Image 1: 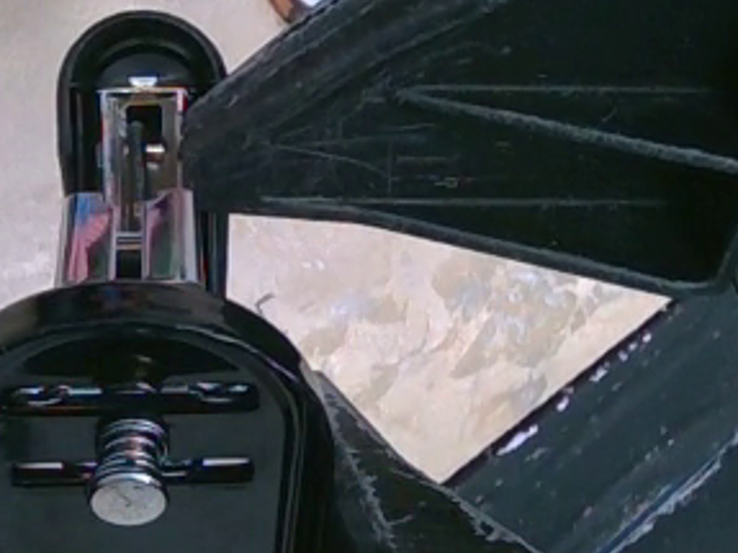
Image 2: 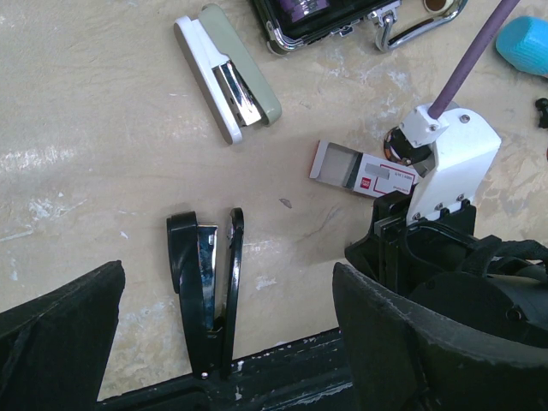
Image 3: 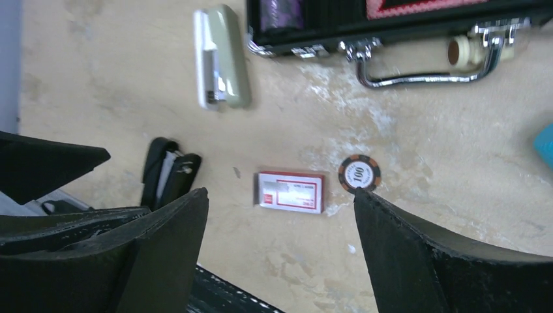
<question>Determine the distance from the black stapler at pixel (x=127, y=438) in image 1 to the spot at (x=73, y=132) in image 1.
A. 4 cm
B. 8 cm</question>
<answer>B. 8 cm</answer>
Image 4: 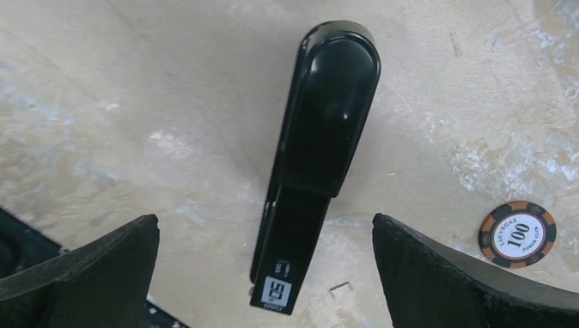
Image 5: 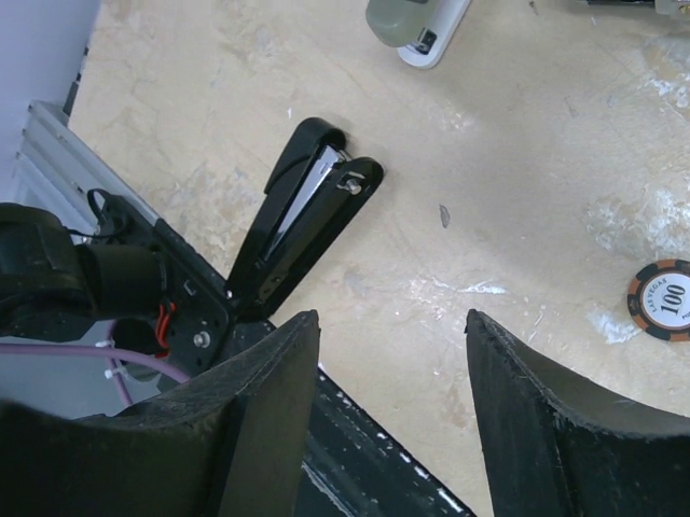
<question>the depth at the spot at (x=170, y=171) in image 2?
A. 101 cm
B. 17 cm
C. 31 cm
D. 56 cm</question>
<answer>C. 31 cm</answer>
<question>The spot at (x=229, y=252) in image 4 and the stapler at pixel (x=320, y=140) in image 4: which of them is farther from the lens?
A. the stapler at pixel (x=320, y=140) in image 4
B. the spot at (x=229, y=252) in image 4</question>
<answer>B. the spot at (x=229, y=252) in image 4</answer>
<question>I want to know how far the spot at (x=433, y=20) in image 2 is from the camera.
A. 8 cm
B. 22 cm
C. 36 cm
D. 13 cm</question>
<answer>C. 36 cm</answer>
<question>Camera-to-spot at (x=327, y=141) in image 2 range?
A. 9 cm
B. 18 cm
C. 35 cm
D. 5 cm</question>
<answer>C. 35 cm</answer>
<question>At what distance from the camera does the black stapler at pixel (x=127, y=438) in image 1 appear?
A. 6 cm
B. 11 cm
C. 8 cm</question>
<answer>B. 11 cm</answer>
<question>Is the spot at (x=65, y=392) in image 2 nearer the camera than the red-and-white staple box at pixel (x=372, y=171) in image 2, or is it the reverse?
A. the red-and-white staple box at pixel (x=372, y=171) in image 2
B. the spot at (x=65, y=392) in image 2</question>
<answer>B. the spot at (x=65, y=392) in image 2</answer>
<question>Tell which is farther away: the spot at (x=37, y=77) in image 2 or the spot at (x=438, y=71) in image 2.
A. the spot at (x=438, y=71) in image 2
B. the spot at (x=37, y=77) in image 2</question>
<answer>A. the spot at (x=438, y=71) in image 2</answer>
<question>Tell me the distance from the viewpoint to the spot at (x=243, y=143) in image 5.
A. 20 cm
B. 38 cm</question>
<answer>B. 38 cm</answer>
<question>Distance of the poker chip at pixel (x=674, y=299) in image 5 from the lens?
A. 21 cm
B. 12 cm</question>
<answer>A. 21 cm</answer>
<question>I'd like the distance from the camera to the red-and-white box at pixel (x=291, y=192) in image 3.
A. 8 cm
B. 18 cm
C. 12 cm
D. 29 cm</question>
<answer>D. 29 cm</answer>
